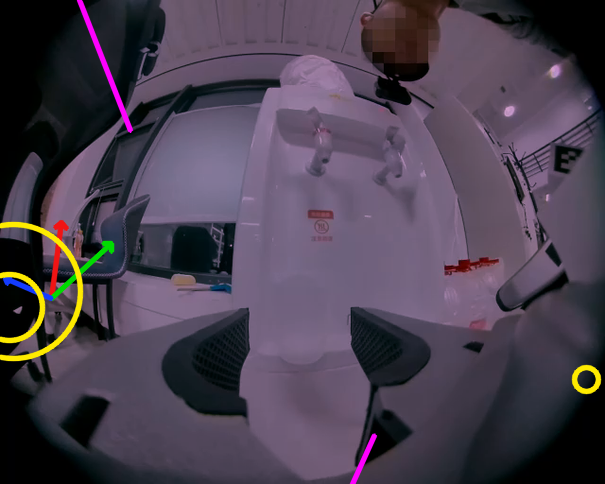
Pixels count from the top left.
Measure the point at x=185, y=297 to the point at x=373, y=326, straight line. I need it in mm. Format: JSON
{"answer_mm": 598}
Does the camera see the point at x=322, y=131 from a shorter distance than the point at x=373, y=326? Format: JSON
{"answer": false}
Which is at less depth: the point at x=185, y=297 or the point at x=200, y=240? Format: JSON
{"answer": "point at x=185, y=297"}
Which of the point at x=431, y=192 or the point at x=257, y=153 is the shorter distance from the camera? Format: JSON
{"answer": "point at x=257, y=153"}
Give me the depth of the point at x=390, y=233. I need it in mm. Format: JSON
{"answer_mm": 194}
